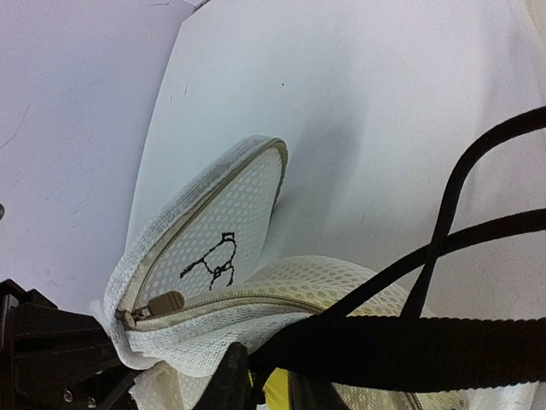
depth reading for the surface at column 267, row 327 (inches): 3.5
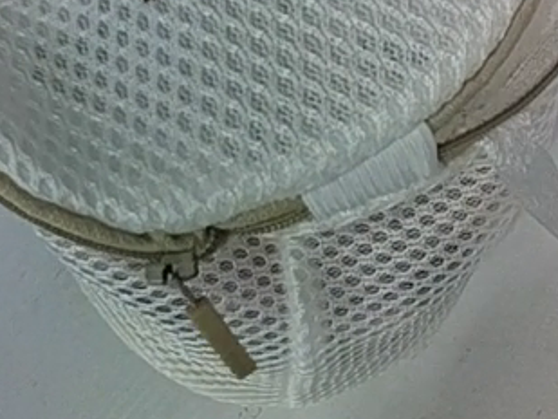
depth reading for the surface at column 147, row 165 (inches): 4.2
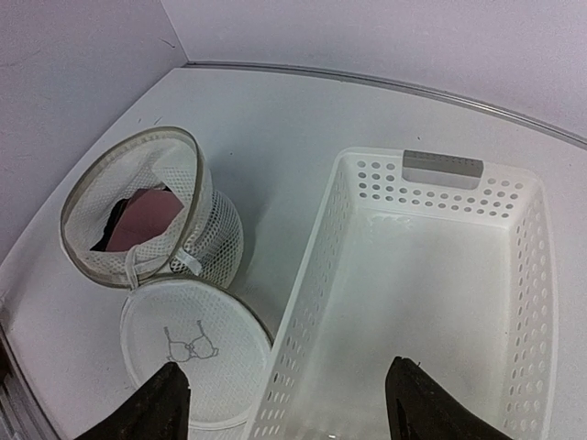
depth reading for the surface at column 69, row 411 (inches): 11.3
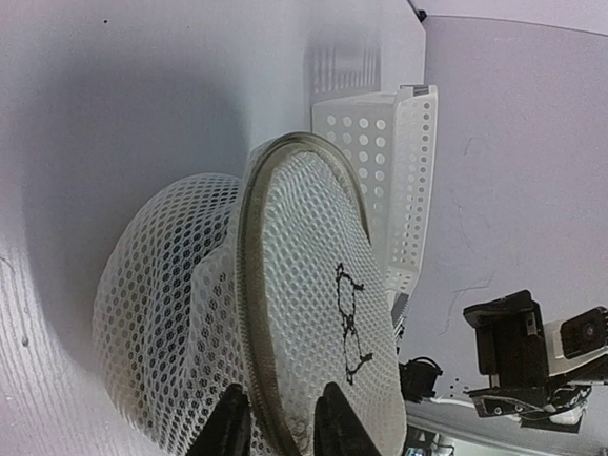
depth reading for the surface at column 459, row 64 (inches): 27.9
